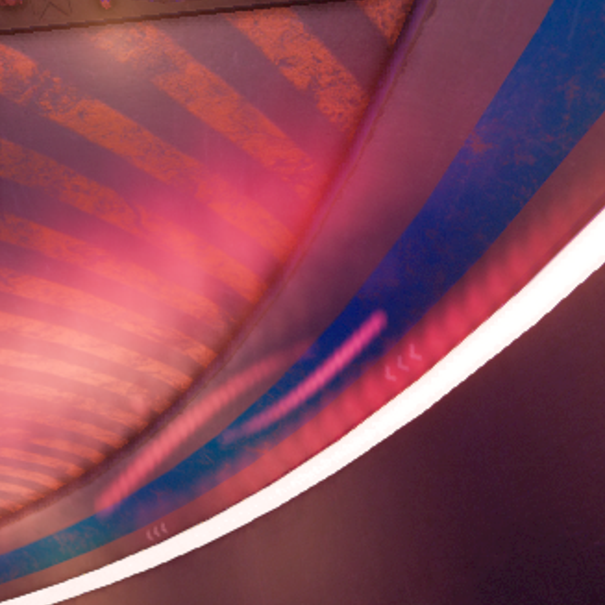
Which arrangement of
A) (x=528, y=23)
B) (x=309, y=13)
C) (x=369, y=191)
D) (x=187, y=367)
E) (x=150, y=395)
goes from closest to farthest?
(x=528, y=23) → (x=309, y=13) → (x=369, y=191) → (x=187, y=367) → (x=150, y=395)

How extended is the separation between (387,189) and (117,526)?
64.0 ft

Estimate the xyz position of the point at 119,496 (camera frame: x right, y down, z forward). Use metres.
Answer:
(-7.69, 8.18, 23.30)

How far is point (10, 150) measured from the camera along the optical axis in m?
11.1

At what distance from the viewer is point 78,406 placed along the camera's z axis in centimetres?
1949

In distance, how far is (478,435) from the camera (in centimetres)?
1273

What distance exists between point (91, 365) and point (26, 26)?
11122mm

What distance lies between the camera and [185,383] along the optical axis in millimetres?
18878

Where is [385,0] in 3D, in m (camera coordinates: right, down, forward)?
(1.25, -4.59, 10.35)

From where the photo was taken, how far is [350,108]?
11.8 metres

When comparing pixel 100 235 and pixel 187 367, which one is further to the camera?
pixel 187 367

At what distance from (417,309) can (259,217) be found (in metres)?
4.14

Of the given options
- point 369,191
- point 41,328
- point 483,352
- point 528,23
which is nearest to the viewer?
point 528,23

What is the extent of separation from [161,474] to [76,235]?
11.9m

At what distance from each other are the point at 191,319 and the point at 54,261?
162 inches

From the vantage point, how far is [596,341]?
10.4 meters

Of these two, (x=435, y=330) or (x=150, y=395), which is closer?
(x=435, y=330)

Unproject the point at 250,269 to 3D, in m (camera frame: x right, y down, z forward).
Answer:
(-1.35, -0.71, 15.11)

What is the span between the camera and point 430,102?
1093cm

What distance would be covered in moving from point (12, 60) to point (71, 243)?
4.39 m

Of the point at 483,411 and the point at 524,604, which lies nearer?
the point at 524,604

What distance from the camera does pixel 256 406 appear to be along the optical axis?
60.2ft

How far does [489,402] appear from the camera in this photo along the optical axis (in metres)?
12.6
